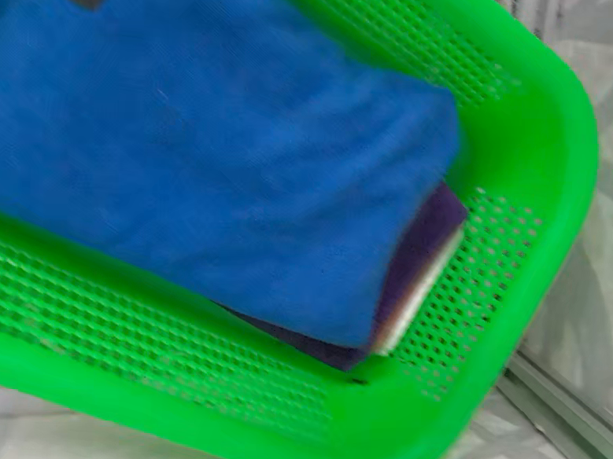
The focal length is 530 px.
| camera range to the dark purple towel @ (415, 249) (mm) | 346 |
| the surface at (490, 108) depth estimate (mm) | 336 |
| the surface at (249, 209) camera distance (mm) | 312 |
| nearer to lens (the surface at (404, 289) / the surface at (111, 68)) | surface at (111, 68) |
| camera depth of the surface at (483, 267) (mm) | 341 |
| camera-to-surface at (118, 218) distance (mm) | 306 |
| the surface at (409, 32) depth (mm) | 314 |
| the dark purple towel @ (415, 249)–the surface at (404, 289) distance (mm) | 28 |
